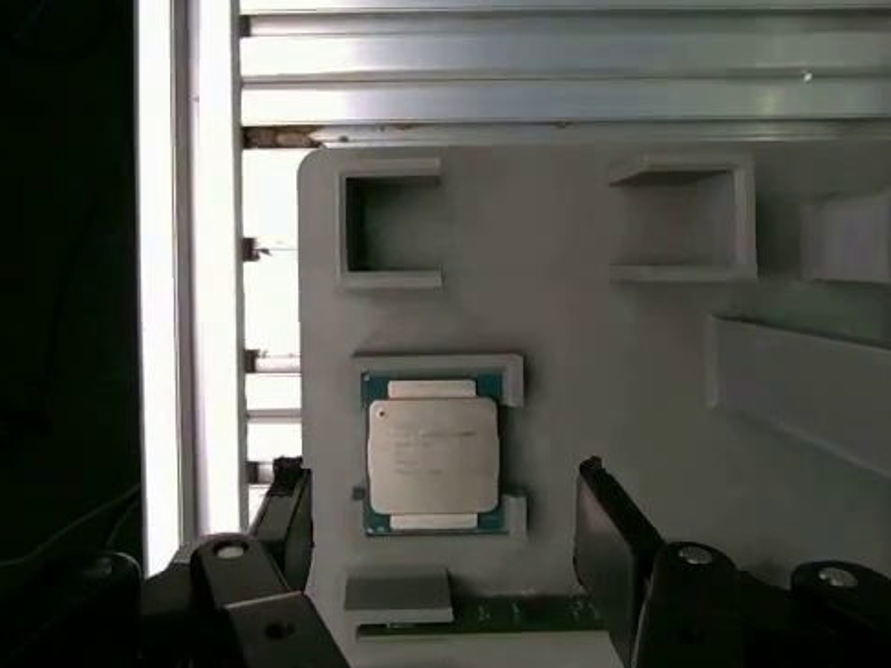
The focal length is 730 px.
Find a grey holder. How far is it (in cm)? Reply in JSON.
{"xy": [687, 233], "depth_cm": 25.0}
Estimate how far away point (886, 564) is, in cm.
25.3
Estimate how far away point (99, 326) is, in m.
1.08
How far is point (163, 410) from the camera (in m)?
0.26
